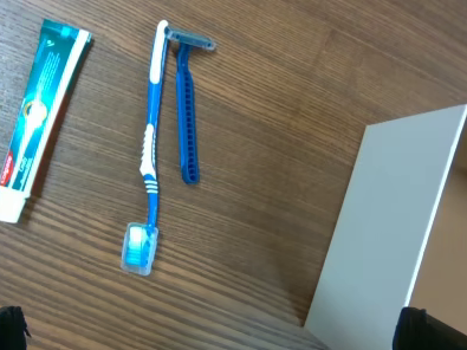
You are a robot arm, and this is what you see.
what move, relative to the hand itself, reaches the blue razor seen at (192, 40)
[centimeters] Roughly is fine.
Left by 1 cm, up by 5 cm, forward by 23 cm

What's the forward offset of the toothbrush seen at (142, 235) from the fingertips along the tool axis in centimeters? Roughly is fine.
17 cm

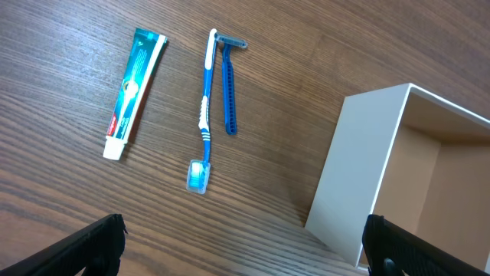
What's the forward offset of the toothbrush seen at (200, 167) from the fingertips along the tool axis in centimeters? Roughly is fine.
17 cm

